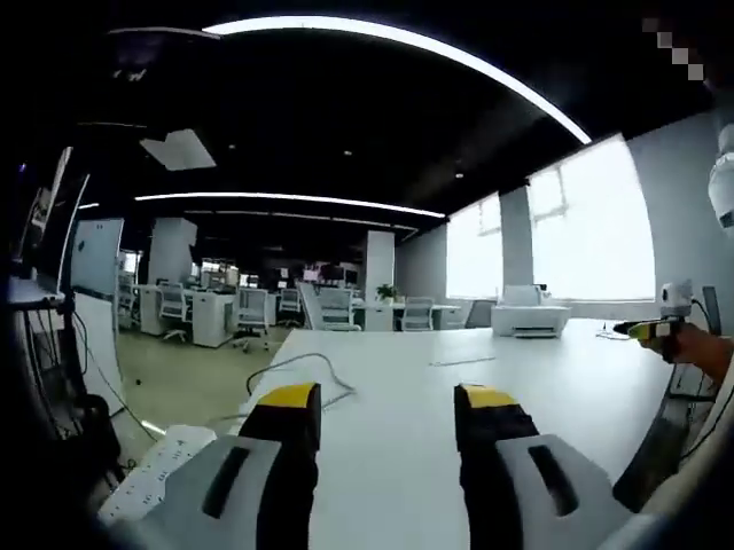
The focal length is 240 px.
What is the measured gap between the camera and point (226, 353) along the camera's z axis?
102.18 inches

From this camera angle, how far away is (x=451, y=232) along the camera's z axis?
194.41 inches

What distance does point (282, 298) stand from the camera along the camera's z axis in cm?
526.1

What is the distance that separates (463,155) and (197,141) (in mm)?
3356

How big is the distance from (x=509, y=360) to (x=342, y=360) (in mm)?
529

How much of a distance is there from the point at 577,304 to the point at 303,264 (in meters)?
5.465

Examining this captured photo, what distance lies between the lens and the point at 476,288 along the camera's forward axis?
4.054 m

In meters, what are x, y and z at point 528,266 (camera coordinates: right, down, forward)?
(2.010, -0.112, 2.912)

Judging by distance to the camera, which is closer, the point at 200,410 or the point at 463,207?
the point at 200,410

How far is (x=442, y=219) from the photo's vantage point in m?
5.251

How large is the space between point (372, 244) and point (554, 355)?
222.52 inches

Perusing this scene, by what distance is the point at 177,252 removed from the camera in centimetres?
402.5

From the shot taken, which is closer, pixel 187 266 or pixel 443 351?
pixel 443 351

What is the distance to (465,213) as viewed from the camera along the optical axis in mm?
4490

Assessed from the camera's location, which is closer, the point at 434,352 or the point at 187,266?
the point at 434,352

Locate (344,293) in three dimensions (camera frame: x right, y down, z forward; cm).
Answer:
(-52.6, 26.6, 327.7)

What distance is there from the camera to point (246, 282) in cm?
395.4
